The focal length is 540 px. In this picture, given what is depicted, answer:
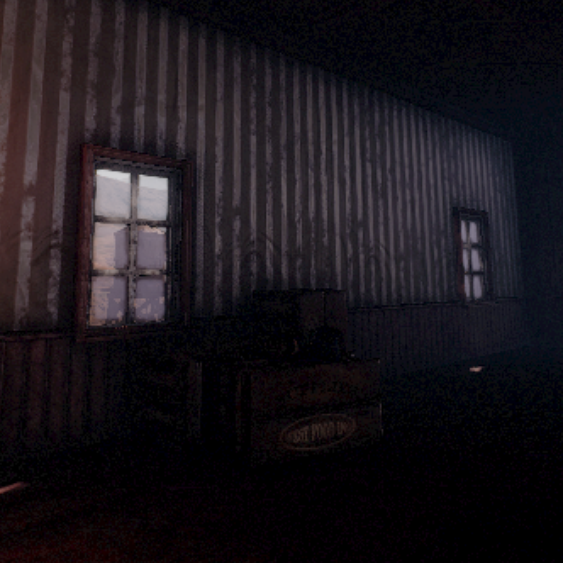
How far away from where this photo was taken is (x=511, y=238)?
388 inches

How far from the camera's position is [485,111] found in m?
8.71

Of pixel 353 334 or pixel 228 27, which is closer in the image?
pixel 228 27

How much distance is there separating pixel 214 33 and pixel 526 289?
7.60 meters

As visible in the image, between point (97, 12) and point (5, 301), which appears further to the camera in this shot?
point (97, 12)

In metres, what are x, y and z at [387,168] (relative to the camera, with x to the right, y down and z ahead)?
(1.44, -1.56, 7.22)

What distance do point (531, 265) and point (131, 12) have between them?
8.32 meters

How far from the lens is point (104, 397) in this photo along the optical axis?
444 centimetres

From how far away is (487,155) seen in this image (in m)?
9.36

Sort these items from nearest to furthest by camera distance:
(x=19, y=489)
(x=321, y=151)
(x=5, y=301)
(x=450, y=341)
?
1. (x=19, y=489)
2. (x=5, y=301)
3. (x=321, y=151)
4. (x=450, y=341)

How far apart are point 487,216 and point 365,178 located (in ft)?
10.6

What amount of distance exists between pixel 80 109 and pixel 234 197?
172cm

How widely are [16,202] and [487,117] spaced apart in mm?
7912

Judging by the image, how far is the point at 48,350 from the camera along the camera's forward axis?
4119 mm

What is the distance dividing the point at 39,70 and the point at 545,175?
8.81 metres

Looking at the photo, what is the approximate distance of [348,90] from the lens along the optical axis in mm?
6658

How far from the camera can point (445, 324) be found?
8061 millimetres

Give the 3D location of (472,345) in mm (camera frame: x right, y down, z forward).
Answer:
(2917, 900, 8598)

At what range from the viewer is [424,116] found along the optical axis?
26.0 ft

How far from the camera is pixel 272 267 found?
5732mm

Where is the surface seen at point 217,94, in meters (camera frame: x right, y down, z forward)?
(-0.64, -1.89, 5.20)

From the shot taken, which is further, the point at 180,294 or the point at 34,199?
the point at 180,294

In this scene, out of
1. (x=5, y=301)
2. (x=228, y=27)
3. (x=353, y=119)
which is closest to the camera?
(x=5, y=301)
